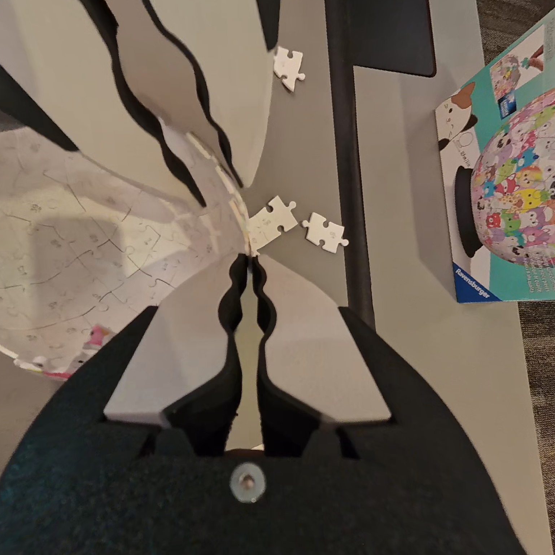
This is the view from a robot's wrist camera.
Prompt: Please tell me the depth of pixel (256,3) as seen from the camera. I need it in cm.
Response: About 8 cm.

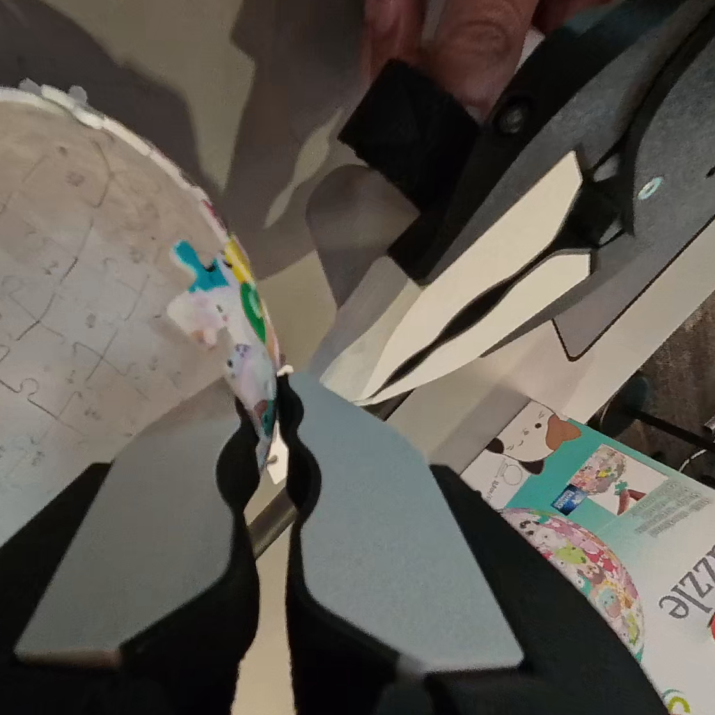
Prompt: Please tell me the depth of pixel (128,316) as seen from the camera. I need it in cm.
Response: About 16 cm.

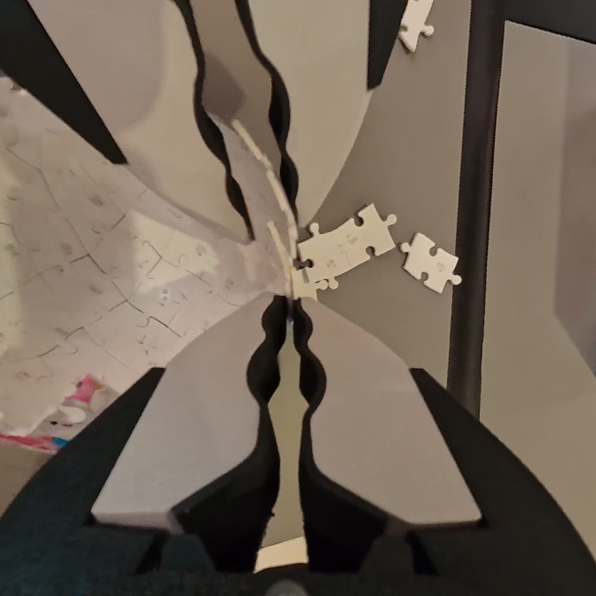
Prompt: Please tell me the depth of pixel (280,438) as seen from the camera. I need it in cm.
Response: About 21 cm.

